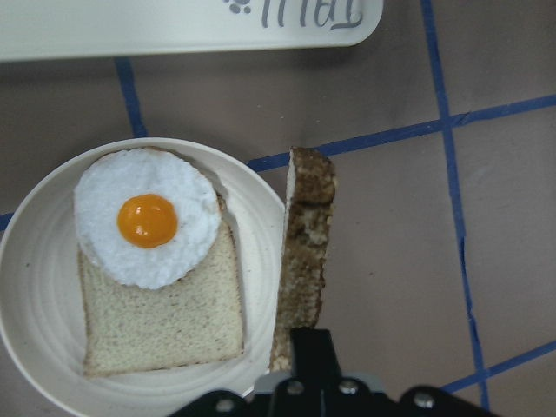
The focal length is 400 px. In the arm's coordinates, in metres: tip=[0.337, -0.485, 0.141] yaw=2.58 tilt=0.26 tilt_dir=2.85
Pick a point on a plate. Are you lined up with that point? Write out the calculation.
Plate: at (41, 301)
Spot straight below the gripper: (247, 278)
Error right in the picture: about -0.138 m
Error up in the picture: about -0.004 m
Picture right, in the arm's axes = (cos(yaw), sin(yaw)) = (cos(2.58), sin(2.58)) = (-0.846, 0.533)
Picture up, in the arm's axes = (-sin(yaw), cos(yaw)) = (-0.533, -0.846)
Move = error right * picture right + error up * picture up = -0.138 * (-0.846, 0.533) + (-0.004) * (-0.533, -0.846) = (0.119, -0.070) m
New position = tip + move = (0.337, -0.485) + (0.119, -0.070) = (0.456, -0.555) m
Length of the move = sqrt(0.119^2 + (-0.070)^2) = 0.138 m
Lined up (within 0.02 m)? 0.138 >= 0.02, so no
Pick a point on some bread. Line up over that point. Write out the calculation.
Bread: at (311, 173)
Spot straight below the gripper: (247, 278)
Error right in the picture: about 0.002 m
Error up in the picture: about 0.071 m
Picture right, in the arm's axes = (cos(yaw), sin(yaw)) = (cos(2.58), sin(2.58)) = (-0.846, 0.533)
Picture up, in the arm's axes = (-sin(yaw), cos(yaw)) = (-0.533, -0.846)
Move = error right * picture right + error up * picture up = 0.002 * (-0.846, 0.533) + 0.071 * (-0.533, -0.846) = (-0.040, -0.059) m
New position = tip + move = (0.337, -0.485) + (-0.040, -0.059) = (0.297, -0.544) m
Length of the move = sqrt((-0.040)^2 + (-0.059)^2) = 0.071 m
Lined up to begin with (within 0.02 m)? 0.071 >= 0.02, so no
